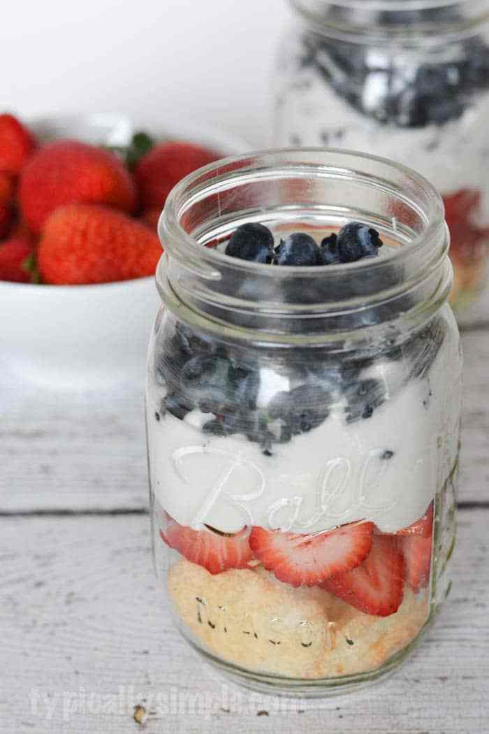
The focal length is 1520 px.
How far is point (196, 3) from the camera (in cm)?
67.3
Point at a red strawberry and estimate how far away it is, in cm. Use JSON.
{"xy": [94, 247], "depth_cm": 52.9}
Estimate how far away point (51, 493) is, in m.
0.509
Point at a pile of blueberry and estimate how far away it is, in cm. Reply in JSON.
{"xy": [302, 369], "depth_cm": 37.7}
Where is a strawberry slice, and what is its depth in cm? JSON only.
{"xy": [311, 552], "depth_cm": 39.1}
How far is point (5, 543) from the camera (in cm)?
48.4
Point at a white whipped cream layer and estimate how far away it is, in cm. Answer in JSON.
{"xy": [314, 463], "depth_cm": 37.9}
